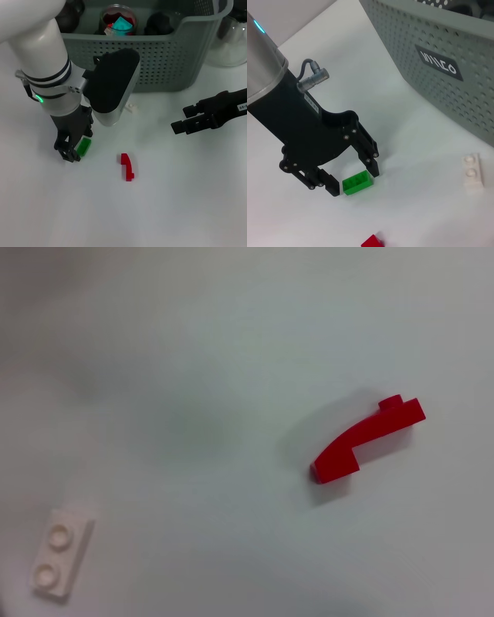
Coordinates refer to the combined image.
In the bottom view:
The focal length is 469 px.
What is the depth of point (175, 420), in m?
0.198
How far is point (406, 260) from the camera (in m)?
0.203
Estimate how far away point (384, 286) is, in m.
0.202
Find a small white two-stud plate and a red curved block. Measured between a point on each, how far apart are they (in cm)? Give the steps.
Small white two-stud plate: pixel (57, 560), depth ≈ 18.7 cm
Red curved block: pixel (366, 439), depth ≈ 18.4 cm
Gap in the image plane ≈ 13.0 cm
Depth gap = 18.7 - 18.4 = 0.3 cm
Straight-line distance = sqrt(gap in the image plane^2 + depth gap^2) = sqrt(13.0^2 + 0.3^2) = 13.0 cm
